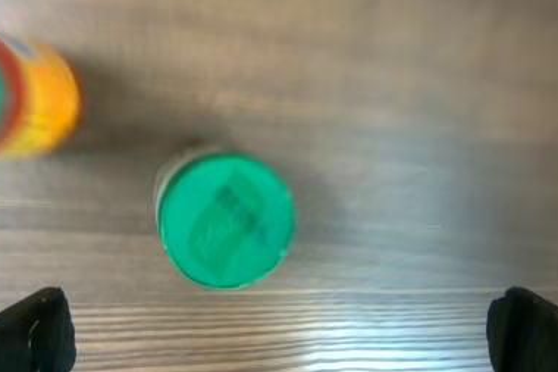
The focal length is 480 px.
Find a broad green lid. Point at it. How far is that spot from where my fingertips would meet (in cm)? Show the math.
Where the fingertips would meet: pixel (283, 314), depth ≈ 9.5 cm
Broad green lid: pixel (225, 215), depth ≈ 22.6 cm
Forward = object depth − fingertip depth = 22.6 − 9.5 = 13.1 cm
Right of the fingertips ≈ -2.9 cm
Down from the fingertips ≈ 0.0 cm
Distance = √(forward² + right² + down²) = √(13.1² + (-2.9)² + 0.0²) = 13.4 cm
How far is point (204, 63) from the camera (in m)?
0.302
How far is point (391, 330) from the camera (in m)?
0.354
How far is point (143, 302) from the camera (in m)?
0.301
